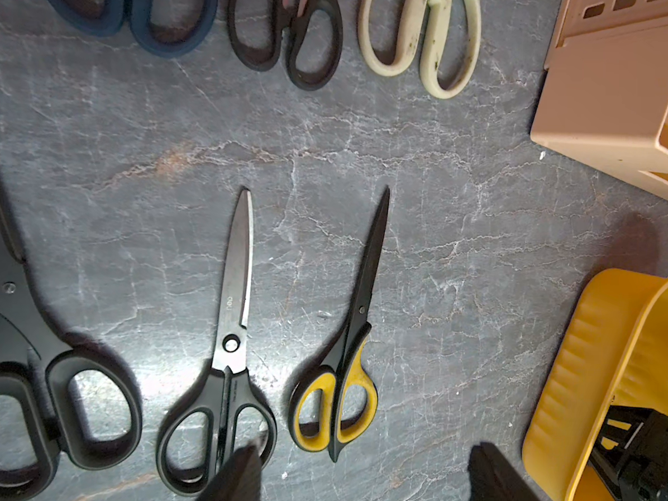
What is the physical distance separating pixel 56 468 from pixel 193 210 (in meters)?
0.135

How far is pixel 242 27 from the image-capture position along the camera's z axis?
0.624 ft

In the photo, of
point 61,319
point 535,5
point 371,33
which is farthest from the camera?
point 535,5

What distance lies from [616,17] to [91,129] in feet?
1.016

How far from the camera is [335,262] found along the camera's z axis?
0.796ft

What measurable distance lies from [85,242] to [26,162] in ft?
0.125

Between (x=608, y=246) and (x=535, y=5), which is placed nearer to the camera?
(x=535, y=5)

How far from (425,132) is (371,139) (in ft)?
0.135

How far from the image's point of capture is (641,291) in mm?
315

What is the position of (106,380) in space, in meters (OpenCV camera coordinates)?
(-0.116, 0.063, 0.205)

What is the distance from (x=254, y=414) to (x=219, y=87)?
0.182 meters

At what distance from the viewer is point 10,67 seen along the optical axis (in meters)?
0.162

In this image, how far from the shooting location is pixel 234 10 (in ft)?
0.595

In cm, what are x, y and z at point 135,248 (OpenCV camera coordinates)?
(-9.7, -0.1, 19.6)

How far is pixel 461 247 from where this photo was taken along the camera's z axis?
283 millimetres

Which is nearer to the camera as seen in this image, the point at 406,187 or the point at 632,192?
the point at 406,187

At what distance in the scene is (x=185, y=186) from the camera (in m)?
0.198

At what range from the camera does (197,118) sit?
19.3 centimetres

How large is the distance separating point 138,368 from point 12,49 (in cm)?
14.5

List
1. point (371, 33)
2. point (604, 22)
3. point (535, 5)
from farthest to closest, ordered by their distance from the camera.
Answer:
point (535, 5) > point (604, 22) > point (371, 33)

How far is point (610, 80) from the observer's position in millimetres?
227

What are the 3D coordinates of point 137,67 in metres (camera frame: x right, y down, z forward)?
(-0.088, -0.078, 0.178)
